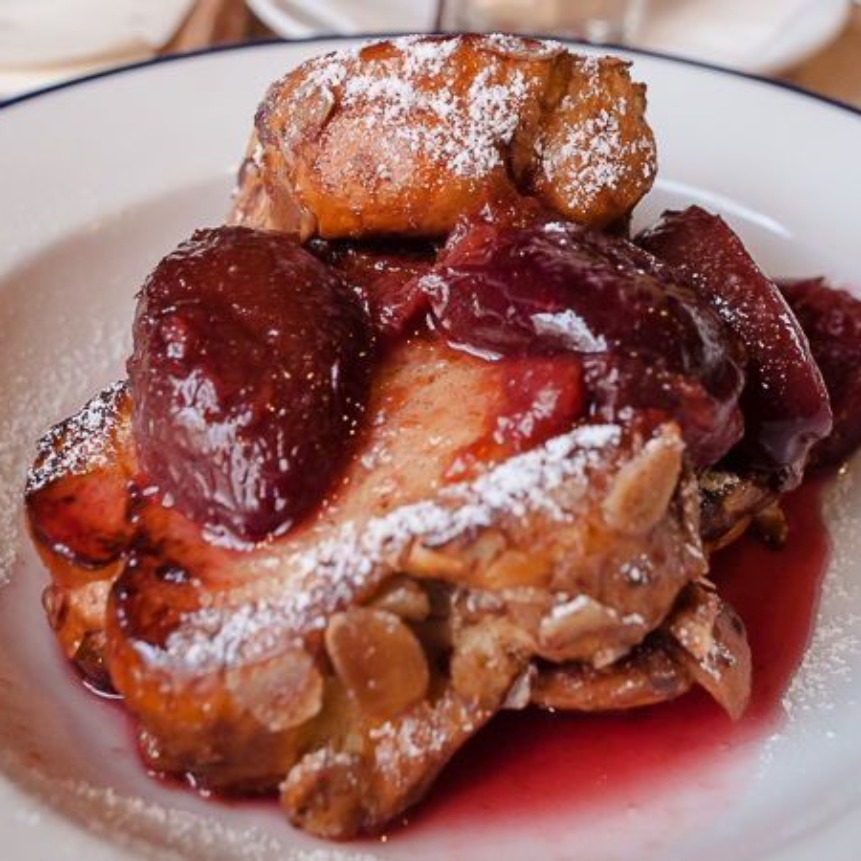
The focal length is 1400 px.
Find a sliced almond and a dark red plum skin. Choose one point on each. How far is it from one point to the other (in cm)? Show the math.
Sliced almond: at (377, 661), depth ≈ 18.5 cm
Dark red plum skin: at (596, 322), depth ≈ 19.7 cm
Difference across the image ≈ 5.5 cm
Depth difference = 19.7 - 18.5 = 1.2 cm
Total distance = √(difference across the image² + depth difference²) = √(5.5² + 1.2²) = 5.6 cm
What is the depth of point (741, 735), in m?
0.22
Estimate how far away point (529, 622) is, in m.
0.19
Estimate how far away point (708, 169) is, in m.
0.29
